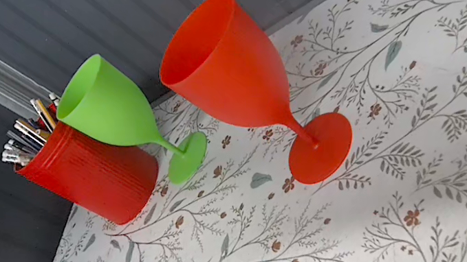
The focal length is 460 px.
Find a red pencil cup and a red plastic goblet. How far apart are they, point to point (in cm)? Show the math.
Red pencil cup: pixel (100, 176), depth ≈ 59.9 cm
Red plastic goblet: pixel (223, 70), depth ≈ 33.7 cm
Offset across the image ≈ 20.4 cm
Depth offset = 59.9 − 33.7 = 26.2 cm
Straight-line distance = √(offset across the image² + depth offset²) = √(20.4² + 26.2²) = 33.2 cm
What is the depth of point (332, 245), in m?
0.39
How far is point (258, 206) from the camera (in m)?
0.48
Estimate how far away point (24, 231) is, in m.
0.79
